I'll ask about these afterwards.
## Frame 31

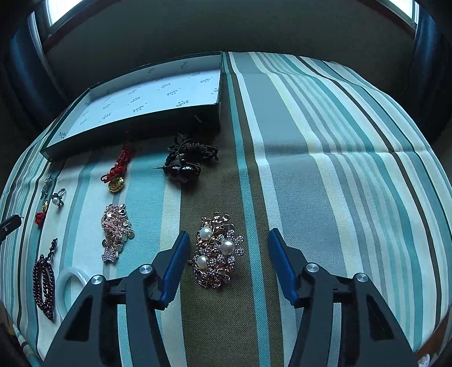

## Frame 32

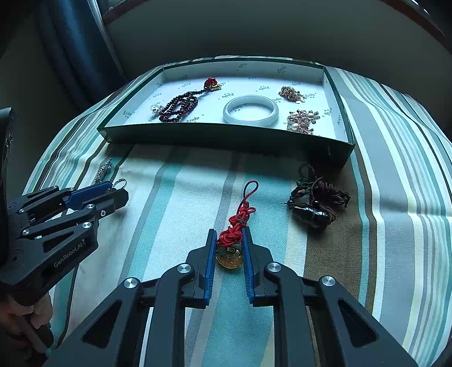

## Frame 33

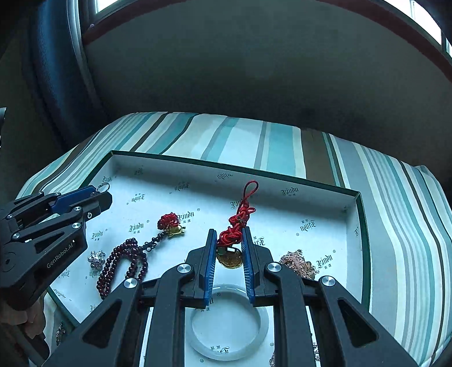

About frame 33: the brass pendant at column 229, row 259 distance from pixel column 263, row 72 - 20 inches.
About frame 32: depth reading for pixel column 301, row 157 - 6 inches.
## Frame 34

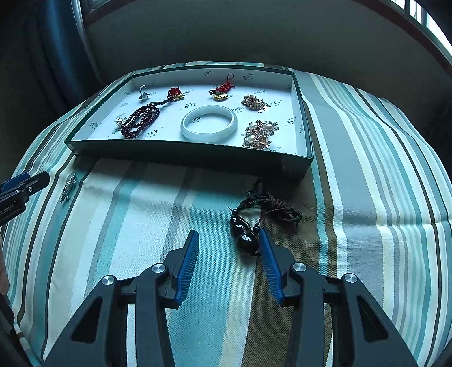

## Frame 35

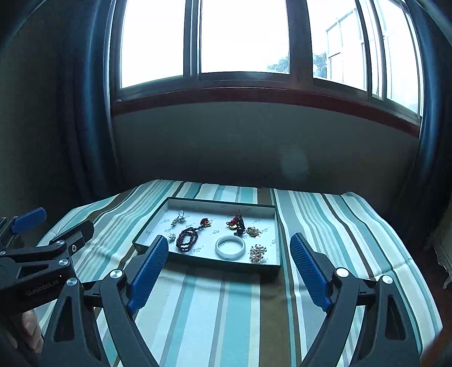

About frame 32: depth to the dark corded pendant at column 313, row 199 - 5 inches.
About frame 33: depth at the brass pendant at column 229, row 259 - 4 inches.
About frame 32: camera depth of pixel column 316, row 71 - 9 inches.
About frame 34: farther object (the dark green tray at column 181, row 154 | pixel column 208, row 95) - Pixel column 208, row 95.
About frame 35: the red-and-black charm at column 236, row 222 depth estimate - 18 inches.
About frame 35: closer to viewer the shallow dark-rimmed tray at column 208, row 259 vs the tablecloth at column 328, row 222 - The shallow dark-rimmed tray.
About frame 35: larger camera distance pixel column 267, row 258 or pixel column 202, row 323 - Pixel column 267, row 258.
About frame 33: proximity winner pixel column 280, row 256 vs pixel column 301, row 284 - Pixel column 301, row 284.
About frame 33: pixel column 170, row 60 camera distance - 19 inches.
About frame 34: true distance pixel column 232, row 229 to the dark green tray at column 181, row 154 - 3 inches.
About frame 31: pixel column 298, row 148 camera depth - 7 inches.
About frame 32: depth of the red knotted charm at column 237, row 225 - 5 inches.
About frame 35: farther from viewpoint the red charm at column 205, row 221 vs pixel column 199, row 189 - Pixel column 199, row 189.
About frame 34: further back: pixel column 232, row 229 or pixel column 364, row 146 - Pixel column 364, row 146.
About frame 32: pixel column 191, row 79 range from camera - 12 inches.
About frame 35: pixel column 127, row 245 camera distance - 15 inches.
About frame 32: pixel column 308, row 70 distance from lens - 9 inches.
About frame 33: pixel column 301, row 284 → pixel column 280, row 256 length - 4 inches.
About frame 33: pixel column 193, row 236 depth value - 7 inches.
